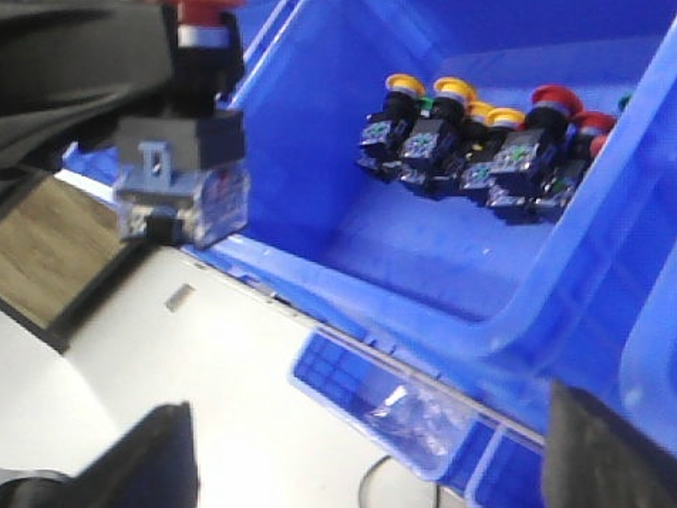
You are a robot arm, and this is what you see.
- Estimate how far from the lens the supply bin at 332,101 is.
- 671 mm
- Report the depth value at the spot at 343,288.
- 361 mm
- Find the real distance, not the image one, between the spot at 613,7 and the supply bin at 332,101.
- 260 mm
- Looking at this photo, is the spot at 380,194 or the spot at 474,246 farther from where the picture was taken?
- the spot at 380,194
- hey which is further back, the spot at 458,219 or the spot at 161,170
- the spot at 458,219
